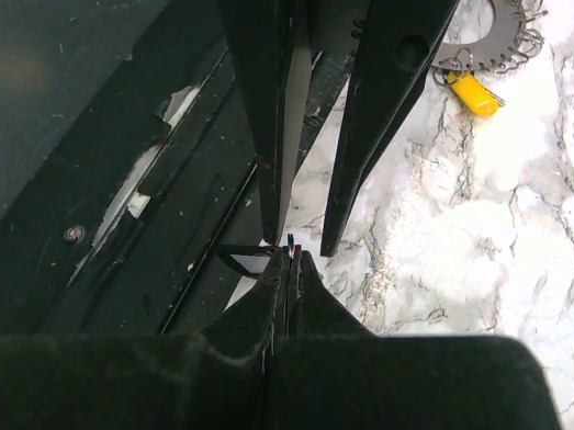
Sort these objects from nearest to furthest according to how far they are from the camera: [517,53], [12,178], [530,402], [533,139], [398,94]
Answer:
[530,402]
[398,94]
[12,178]
[533,139]
[517,53]

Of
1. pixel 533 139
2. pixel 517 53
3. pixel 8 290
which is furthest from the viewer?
pixel 517 53

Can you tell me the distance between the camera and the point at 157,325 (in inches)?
10.46

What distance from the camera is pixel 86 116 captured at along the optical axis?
30.4cm

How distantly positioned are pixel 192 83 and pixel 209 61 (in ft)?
0.075

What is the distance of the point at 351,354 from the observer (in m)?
0.033

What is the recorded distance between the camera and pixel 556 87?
1.106 feet

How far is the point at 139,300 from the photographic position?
26.9cm

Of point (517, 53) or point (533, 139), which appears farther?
point (517, 53)

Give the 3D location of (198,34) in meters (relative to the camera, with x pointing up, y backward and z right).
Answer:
(0.139, -0.332, -0.068)

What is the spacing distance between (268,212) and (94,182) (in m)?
0.184

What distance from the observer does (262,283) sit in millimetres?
114

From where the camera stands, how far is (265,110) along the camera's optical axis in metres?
0.125

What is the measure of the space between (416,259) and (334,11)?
18.7 centimetres

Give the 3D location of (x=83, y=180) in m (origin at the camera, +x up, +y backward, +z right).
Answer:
(0.023, -0.288, -0.133)

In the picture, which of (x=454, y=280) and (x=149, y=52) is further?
(x=149, y=52)

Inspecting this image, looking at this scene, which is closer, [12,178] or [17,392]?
[17,392]

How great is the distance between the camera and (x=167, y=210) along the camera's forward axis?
0.946 feet

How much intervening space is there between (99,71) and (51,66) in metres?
0.035

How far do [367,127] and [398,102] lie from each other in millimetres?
11

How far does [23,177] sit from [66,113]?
0.052 meters

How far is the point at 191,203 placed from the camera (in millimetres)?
291

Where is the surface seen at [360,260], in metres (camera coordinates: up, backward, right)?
(-0.030, -0.282, 0.048)
